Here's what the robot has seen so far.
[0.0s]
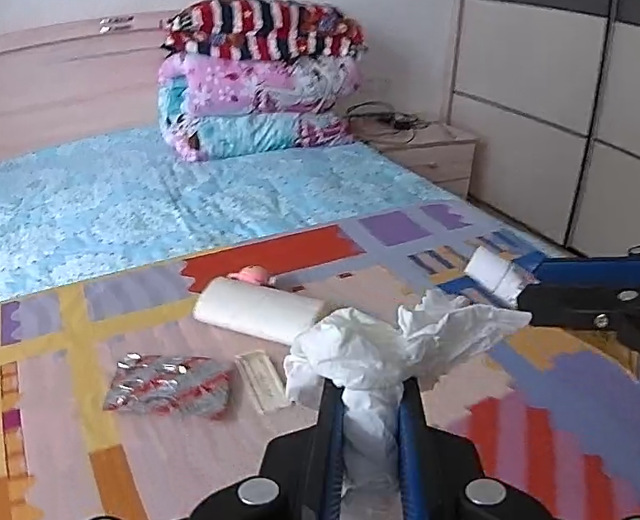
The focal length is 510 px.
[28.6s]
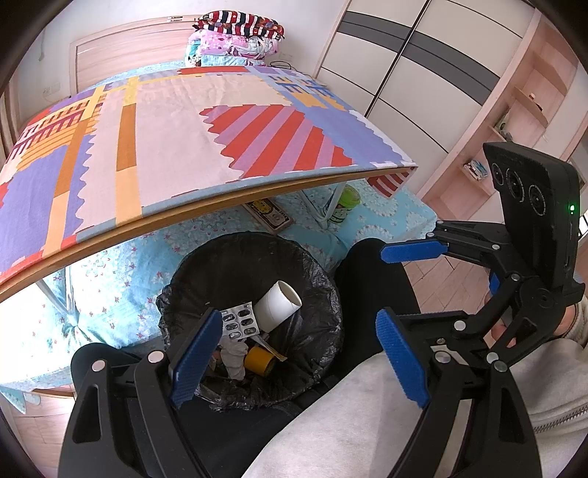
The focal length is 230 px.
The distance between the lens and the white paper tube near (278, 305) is 36.2 cm.
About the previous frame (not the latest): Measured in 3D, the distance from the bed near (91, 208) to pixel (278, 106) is 68.7 cm.
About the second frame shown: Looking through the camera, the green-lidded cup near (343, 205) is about 56.0 cm away.
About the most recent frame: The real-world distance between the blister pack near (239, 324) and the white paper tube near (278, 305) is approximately 8.1 cm.
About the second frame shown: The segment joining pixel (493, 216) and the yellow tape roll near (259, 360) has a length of 208.6 cm.
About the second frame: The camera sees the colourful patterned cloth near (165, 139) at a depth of 21.3 cm.
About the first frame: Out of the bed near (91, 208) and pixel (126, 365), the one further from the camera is the bed near (91, 208).
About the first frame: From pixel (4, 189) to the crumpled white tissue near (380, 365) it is 165.3 cm.
